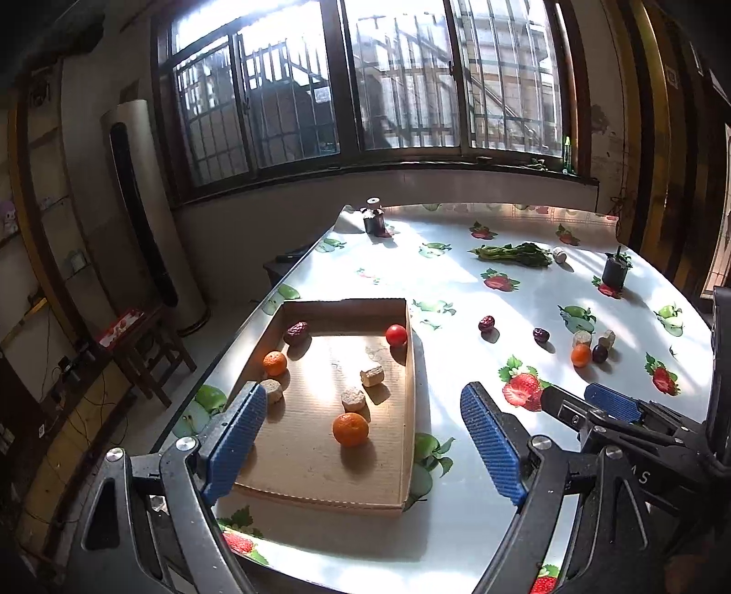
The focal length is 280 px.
Tell me by how much the surface at (x=244, y=232) is farther from the camera than the surface at (x=346, y=370). (Unit: cm) Number only.

129.9

From the dark maroon date at (x=297, y=332), how far is the surface at (x=417, y=82) (cm)? Number only.

144.3

How much distance separates the camera from the dark maroon date at (x=297, y=332) (cm)? Number only.

39.8

Is the surface at (x=417, y=82) less than 200 cm out from the lens? Write 1 for yes and 0 for no.

1

How far from the camera would you say the surface at (x=467, y=488) is (cm)? Number only.

21.1

Give the depth of the surface at (x=389, y=382) relative to the camera. (Unit: cm) Number only.

33.4

Along the viewing direction, how far away is the surface at (x=183, y=350) (cm)? Number only.

140.7

